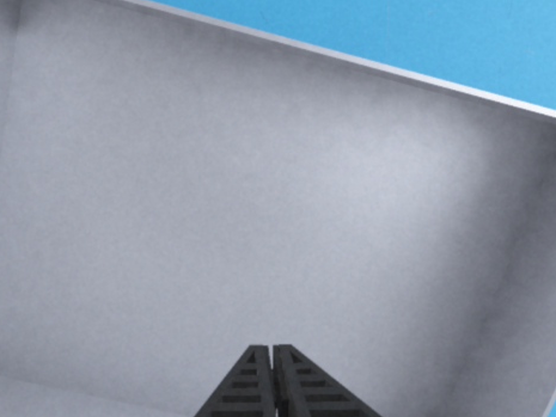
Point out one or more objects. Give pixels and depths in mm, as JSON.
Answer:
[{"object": "bin", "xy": [227, 232], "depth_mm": 258}]

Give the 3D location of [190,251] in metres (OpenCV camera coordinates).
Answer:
(-0.047, 0.023, 0.259)

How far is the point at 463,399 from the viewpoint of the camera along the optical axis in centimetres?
28.8

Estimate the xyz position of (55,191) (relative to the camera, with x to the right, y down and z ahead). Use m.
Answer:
(-0.115, -0.009, 0.243)

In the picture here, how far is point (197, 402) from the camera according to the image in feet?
0.941

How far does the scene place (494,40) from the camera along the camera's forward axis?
24.4 cm

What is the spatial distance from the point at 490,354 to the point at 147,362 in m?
0.187

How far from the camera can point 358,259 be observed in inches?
10.58

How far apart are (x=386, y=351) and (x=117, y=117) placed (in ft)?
0.643

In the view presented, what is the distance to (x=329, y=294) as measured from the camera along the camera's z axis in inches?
10.76

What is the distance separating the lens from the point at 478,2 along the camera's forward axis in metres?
0.238

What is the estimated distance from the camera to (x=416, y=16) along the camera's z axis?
23.7cm

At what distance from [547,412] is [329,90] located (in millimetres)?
175

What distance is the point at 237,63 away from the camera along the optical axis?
23.3cm

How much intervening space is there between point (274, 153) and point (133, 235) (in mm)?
86
